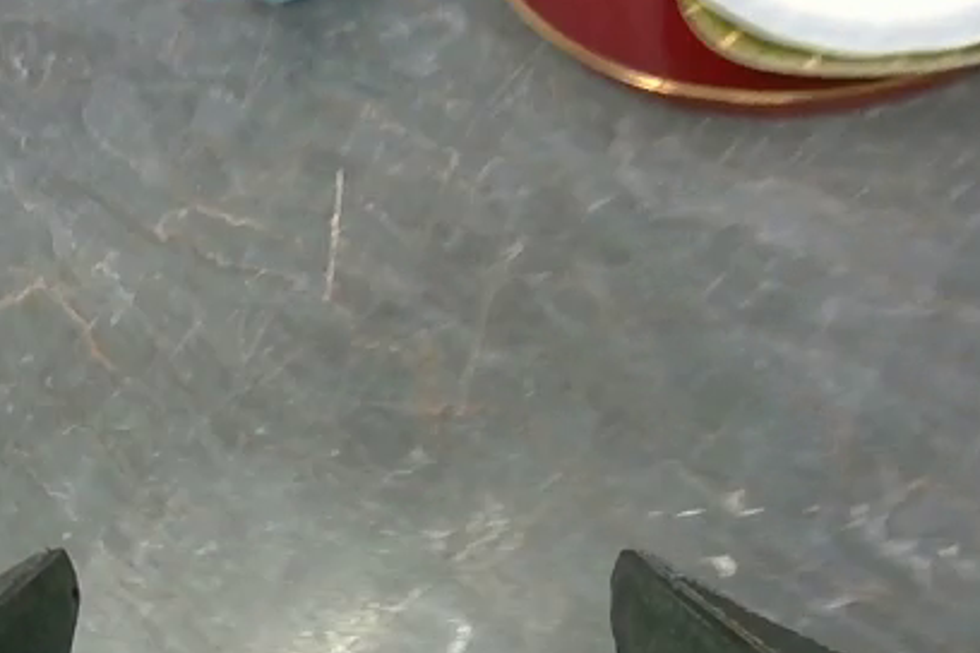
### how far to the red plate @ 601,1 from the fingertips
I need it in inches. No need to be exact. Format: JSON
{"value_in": 15}

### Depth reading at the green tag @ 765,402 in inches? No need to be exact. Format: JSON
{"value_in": null}

